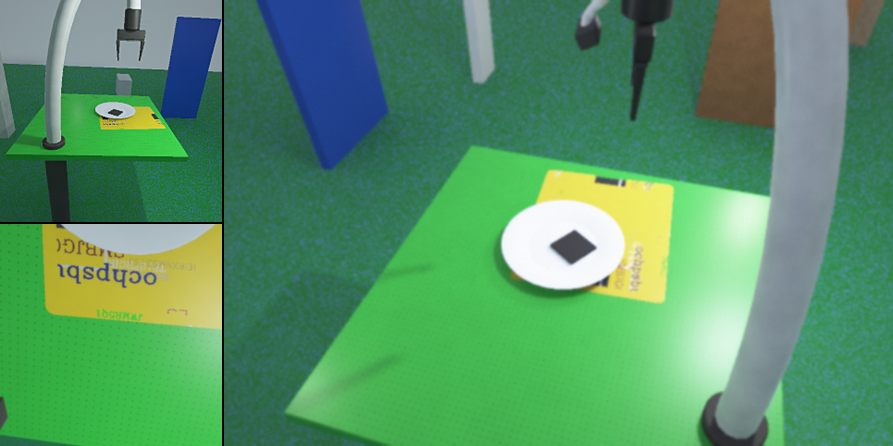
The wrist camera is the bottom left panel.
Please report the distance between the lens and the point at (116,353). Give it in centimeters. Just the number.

45.5

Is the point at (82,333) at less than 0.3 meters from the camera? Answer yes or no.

No

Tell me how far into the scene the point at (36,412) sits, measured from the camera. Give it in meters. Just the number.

0.508

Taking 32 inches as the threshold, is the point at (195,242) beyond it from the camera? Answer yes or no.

No

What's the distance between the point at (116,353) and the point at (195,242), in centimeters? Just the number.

16.4

